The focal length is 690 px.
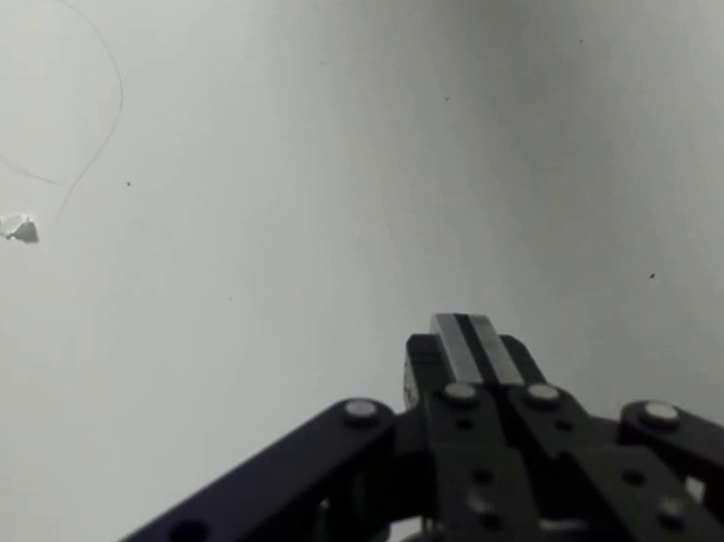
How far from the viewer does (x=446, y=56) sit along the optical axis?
0.333m

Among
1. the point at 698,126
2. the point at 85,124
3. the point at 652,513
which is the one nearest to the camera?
the point at 652,513

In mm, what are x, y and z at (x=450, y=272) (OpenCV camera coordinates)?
(43, 1, 343)

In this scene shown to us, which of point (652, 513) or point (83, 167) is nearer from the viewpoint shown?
point (652, 513)

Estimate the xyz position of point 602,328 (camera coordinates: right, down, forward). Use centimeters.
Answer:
(11.5, 2.8, 33.9)

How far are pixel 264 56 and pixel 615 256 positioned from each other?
195 millimetres

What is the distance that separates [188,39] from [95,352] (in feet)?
0.559

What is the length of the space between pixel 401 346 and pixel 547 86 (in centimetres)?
14.2

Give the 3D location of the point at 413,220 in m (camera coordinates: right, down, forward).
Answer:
(0.025, -0.025, 0.342)

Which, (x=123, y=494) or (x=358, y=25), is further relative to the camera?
(x=123, y=494)

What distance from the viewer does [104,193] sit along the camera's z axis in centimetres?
35.5

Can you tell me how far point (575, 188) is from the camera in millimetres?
334

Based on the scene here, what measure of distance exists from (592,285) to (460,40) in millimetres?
133

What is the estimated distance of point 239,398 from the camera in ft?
1.179

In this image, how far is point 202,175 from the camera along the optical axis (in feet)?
1.146

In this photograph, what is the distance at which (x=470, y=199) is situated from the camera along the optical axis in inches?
13.33

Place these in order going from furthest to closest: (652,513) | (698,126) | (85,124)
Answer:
(85,124) > (698,126) > (652,513)

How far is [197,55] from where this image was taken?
13.52 inches

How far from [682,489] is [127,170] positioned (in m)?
0.316

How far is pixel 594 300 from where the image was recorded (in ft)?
1.109

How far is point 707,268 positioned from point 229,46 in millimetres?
252

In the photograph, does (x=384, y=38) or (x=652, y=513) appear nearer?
(x=652, y=513)

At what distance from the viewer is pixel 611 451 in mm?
106
